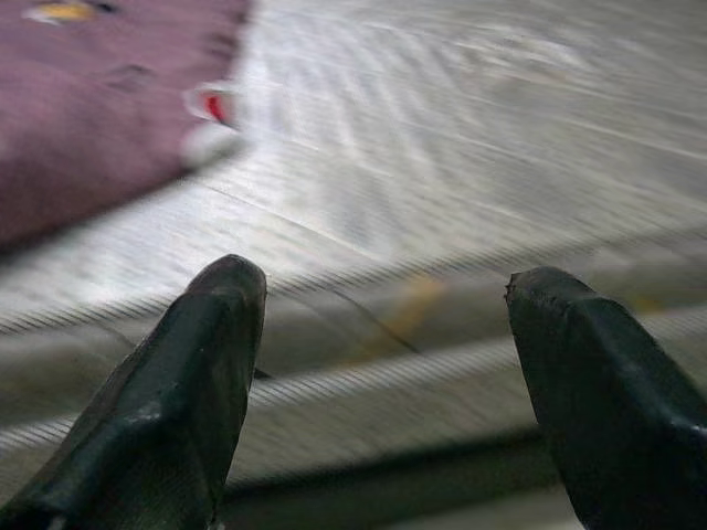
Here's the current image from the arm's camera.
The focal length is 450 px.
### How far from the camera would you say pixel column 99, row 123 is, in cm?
34.0

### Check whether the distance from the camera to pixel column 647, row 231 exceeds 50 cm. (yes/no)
no

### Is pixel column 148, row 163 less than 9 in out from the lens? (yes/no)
no

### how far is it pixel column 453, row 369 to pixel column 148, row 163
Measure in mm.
284

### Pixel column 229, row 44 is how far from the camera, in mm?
591

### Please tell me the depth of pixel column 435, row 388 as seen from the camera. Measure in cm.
33.7

